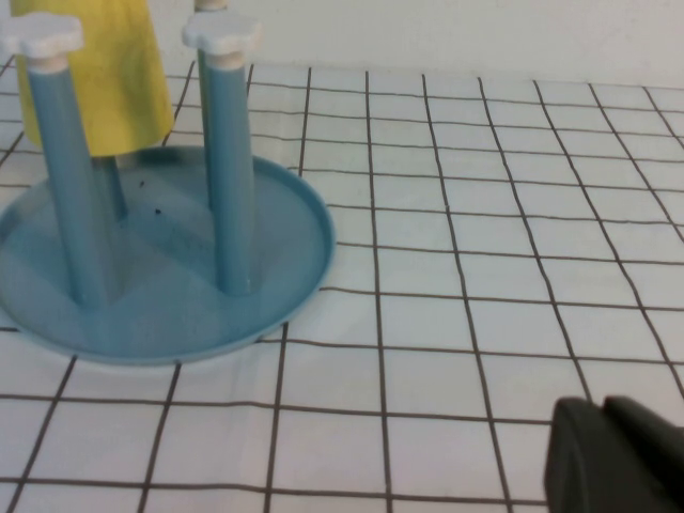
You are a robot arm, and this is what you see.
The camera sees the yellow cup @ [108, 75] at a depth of 30.9 cm.
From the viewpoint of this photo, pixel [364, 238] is 38.1 cm away.
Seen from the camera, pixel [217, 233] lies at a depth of 31.3 cm.
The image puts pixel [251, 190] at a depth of 30.6 cm.
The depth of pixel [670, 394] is 30.8 cm.
